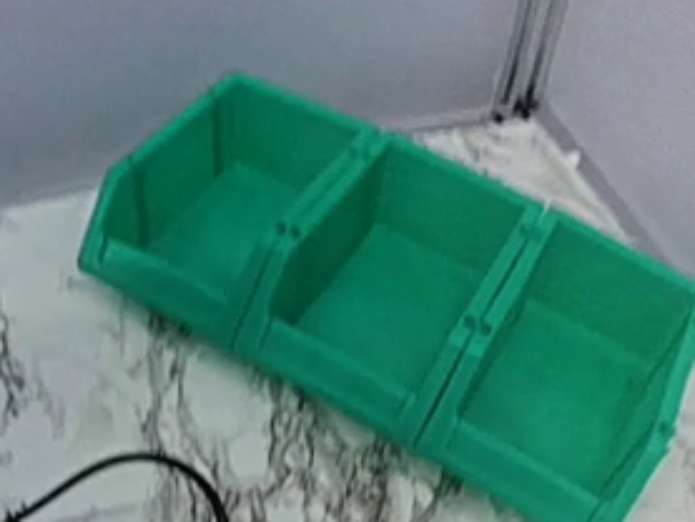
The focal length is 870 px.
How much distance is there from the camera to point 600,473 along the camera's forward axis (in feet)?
1.642

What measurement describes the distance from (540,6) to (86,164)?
0.418 metres

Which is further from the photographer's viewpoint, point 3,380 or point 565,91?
point 565,91

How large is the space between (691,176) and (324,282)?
0.986 feet

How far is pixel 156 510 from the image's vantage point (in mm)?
451

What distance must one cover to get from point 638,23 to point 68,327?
0.489 meters

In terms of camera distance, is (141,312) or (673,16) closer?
(141,312)

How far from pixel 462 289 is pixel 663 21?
0.874ft

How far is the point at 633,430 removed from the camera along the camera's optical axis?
1.604 feet

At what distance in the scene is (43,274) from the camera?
562mm

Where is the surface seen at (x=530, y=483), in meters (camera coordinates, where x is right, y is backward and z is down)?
(0.102, -0.453, 0.116)

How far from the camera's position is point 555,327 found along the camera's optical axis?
58.3 cm

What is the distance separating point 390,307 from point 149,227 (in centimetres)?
17.1

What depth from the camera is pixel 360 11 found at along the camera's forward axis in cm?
69.9

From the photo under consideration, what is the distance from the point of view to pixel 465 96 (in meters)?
0.812

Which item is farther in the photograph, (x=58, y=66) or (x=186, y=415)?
(x=58, y=66)

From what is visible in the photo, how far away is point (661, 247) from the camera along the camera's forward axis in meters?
0.676

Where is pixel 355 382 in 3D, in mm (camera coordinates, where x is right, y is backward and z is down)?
(5, -480, 67)

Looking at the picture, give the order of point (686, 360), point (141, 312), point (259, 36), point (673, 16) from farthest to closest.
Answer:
point (259, 36) → point (673, 16) → point (141, 312) → point (686, 360)

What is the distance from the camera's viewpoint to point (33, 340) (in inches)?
20.54

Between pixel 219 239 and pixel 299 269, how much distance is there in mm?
103

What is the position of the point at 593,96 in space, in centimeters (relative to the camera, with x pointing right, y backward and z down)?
(21.6, -73.1, -14.3)

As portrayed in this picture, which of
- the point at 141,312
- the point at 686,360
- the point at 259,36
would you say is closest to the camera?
the point at 686,360
